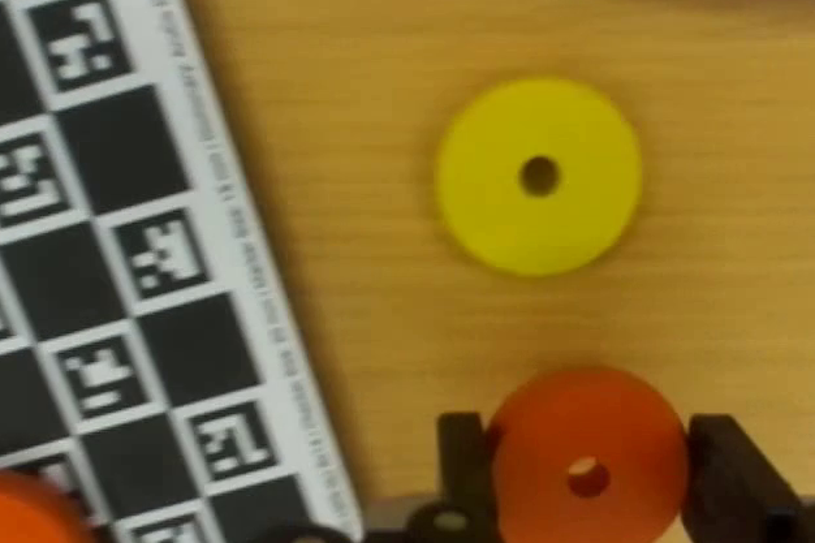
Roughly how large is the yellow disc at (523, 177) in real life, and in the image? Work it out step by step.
True span ~ 3.7 cm
Edges: (436, 177), (641, 177)
Span in pixels = 641 - 436 = 205 px
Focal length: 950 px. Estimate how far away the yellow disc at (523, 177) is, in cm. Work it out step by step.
Distance from the camera = focal length * true span / span in pixels = 950 * 3.7 / 205 = 17.1 cm
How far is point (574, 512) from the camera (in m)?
0.17
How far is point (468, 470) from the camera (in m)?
0.14
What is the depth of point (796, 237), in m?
0.18
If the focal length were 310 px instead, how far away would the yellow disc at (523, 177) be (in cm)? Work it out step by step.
Distance from the camera = focal length * true span / span in pixels = 310 * 3.7 / 205 = 5.6 cm
